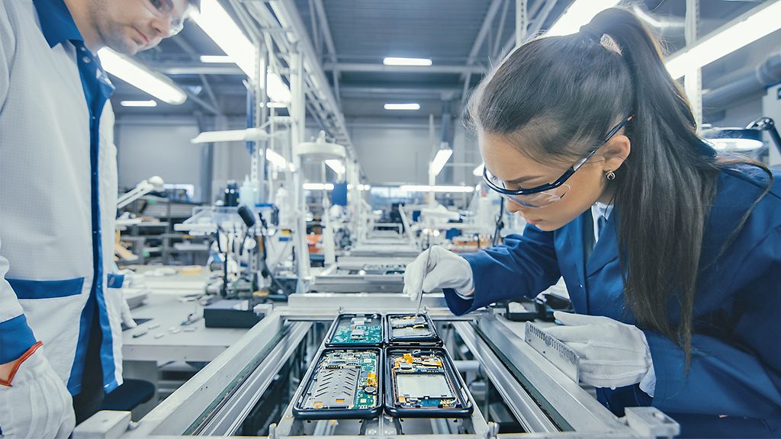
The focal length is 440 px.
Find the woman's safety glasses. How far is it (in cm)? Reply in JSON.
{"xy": [547, 189], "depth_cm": 47.3}
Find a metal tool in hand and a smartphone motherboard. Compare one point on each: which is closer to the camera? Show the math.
Metal tool in hand: pixel (422, 280), depth ≈ 61.5 cm
Smartphone motherboard: pixel (343, 386), depth ≈ 44.9 cm
Comparison: 44.9 < 61.5
Answer: smartphone motherboard
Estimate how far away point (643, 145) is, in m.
0.447
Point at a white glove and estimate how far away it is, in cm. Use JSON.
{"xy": [605, 349], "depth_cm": 43.5}
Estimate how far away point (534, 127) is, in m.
0.445
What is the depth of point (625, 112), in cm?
45.2
